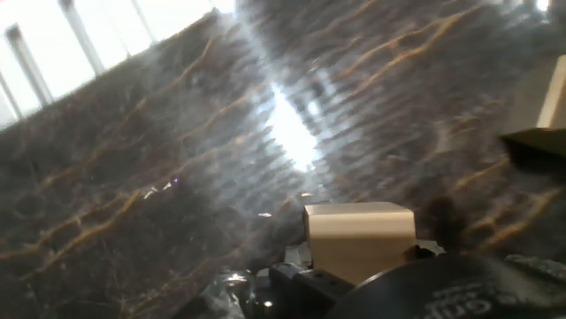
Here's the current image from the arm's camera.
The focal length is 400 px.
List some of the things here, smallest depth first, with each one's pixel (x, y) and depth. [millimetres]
- beige wooden block: [353, 242], 178 mm
- beige wooden block: [537, 119], 249 mm

